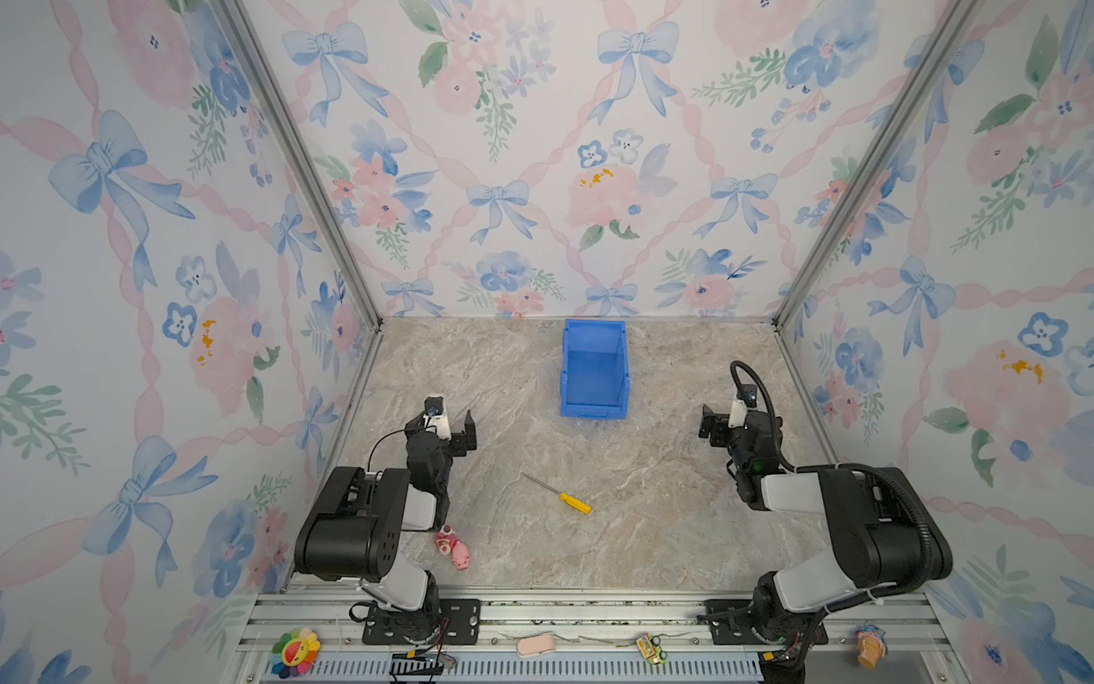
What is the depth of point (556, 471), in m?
0.940
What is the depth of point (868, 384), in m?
0.925
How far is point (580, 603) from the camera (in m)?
0.787
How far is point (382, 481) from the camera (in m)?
0.518
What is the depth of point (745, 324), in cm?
121.6
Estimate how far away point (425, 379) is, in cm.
109.7
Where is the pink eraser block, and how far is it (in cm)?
(530, 645), 71.8 cm
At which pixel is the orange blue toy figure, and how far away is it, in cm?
(872, 642), 71.1 cm
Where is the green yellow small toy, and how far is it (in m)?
(649, 646), 0.711 m
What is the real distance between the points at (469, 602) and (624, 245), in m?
0.855
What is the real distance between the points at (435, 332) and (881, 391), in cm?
107.7
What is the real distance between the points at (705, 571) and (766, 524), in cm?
17.0
